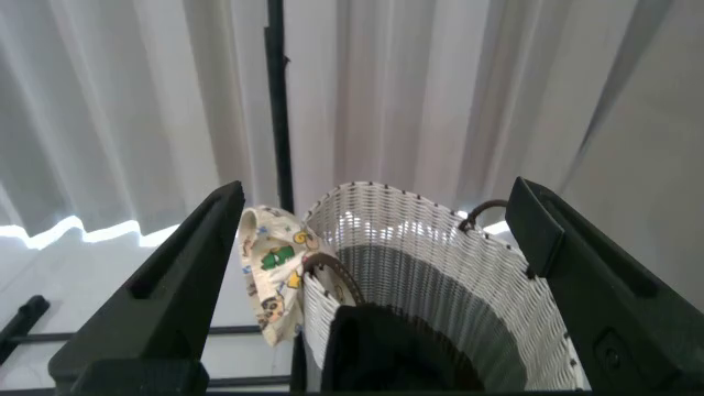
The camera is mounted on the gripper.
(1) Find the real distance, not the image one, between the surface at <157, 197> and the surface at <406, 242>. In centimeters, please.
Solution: 79 centimeters
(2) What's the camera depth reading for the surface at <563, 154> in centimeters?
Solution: Estimated at 112 centimeters.
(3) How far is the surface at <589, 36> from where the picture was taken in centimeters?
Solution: I'd estimate 93 centimeters.
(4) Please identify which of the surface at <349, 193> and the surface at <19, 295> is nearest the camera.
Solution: Closer: the surface at <349, 193>
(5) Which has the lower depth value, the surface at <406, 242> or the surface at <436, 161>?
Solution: Looks like the surface at <406, 242>.
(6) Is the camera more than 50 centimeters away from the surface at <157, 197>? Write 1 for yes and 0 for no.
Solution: 1
